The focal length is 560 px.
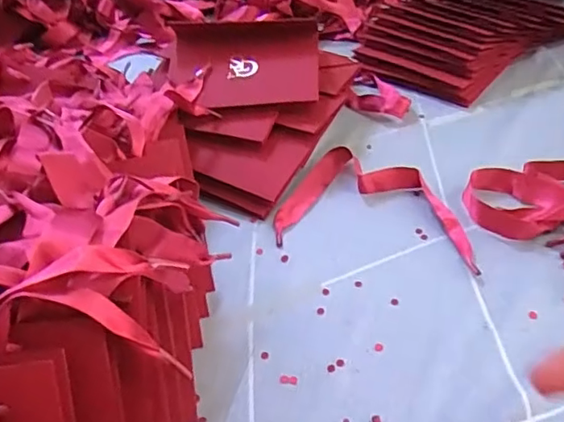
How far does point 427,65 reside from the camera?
1.932 feet

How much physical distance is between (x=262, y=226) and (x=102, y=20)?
49.0cm

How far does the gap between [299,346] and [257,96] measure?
0.788ft

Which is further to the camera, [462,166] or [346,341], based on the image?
[462,166]

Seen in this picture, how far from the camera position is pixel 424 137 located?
21.18 inches

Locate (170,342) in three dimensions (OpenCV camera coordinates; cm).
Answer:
(-6.5, 7.7, 32.7)

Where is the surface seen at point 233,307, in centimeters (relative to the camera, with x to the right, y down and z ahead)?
(-3.4, 6.8, 39.3)

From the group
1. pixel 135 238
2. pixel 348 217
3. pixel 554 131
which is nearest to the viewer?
pixel 135 238

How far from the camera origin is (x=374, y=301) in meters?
0.389

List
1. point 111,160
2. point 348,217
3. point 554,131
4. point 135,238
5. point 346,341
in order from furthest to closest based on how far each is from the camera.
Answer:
point 554,131, point 348,217, point 111,160, point 346,341, point 135,238

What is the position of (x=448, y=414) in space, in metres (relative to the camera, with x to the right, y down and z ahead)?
(0.096, 0.118, 0.323)

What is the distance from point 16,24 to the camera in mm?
778

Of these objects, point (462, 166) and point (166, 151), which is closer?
point (166, 151)

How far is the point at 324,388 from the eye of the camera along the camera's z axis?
0.341 m

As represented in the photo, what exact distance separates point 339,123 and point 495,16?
20.3cm

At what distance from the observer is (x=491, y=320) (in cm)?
37.0

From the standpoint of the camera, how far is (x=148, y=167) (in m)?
0.418

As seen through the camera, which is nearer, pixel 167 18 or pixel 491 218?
pixel 491 218

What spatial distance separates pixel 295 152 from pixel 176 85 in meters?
0.126

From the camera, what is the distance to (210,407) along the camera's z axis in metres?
0.336

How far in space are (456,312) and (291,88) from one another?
9.58 inches

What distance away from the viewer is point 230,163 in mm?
484

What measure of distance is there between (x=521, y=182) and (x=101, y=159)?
1.075 feet
